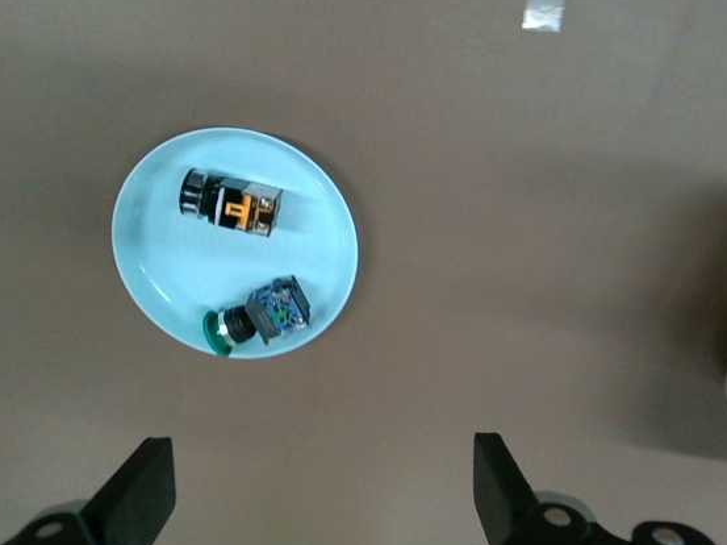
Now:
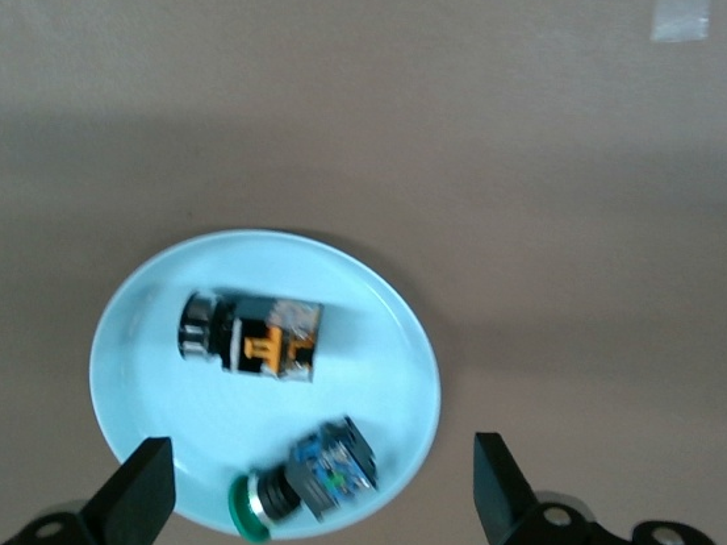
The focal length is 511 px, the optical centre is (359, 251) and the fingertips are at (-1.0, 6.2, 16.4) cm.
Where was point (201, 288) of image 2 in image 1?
[197, 168]
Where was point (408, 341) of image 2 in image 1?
[340, 223]
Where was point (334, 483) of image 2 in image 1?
[279, 316]
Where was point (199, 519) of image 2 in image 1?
[181, 339]
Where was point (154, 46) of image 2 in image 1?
out of view
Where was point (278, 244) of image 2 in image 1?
[254, 141]
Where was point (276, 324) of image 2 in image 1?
[248, 193]
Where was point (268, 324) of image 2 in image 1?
[243, 193]
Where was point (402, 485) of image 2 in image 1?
[327, 324]
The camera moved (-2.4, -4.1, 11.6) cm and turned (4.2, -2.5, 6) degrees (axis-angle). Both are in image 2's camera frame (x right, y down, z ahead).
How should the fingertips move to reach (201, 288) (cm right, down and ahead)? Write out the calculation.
Same point in image 1: (197, 168)
Lens distortion: small
Corrected for the turn = (197, 168) rotated by (-4.2, 2.5, -6) degrees = (217, 223)
Parallax in y = 223 − 288 = -65 px
Pixels from centre = 223 − 251 = -28 px
Depth = (focal length × move down − pixels from centre × move ahead) / parallax = (511 × (-4.1) − (-28) × 11.6) / (-65) = (-2095.1 − (-324.8)) / (-65) = -1770.3 / (-65) = 27.2 cm
Right of the camera = (x − centre x) × depth / focal length = (201 − 359) × 27.2 / 511 = -8.4 cm
Down from the camera = (y − centre y) × depth / focal length = (288 − 251) × 27.2 / 511 = 2.0 cm
From the fingertips = (right, down, depth) − fingertips = (-8.4, 2.0, 27.2) − (-1.0, 6.2, 16.4) = (-7.4, -4.2, 10.8) cm
Is that point where the fingertips would close? no
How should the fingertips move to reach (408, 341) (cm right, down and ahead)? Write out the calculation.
Same point in image 1: (340, 223)
Lens distortion: small
Corrected for the turn = (340, 223) rotated by (-4.2, 2.5, -6) degrees = (361, 261)
Parallax in y = 261 − 341 = -80 px
Pixels from centre = 261 − 251 = 10 px
Depth = (focal length × move down − pixels from centre × move ahead) / parallax = (511 × (-4.1) − 10 × 11.6) / (-80) = (-2095.1 − 116) / (-80) = -2211.1 / (-80) = 27.6 cm
Right of the camera = (x − centre x) × depth / focal length = (408 − 359) × 27.6 / 511 = 2.6 cm
Down from the camera = (y − centre y) × depth / focal length = (341 − 251) × 27.6 / 511 = 4.9 cm
From the fingertips = (right, down, depth) − fingertips = (2.6, 4.9, 27.6) − (-1.0, 6.2, 16.4) = (3.6, -1.3, 11.2) cm
Is that point where the fingertips would close? no
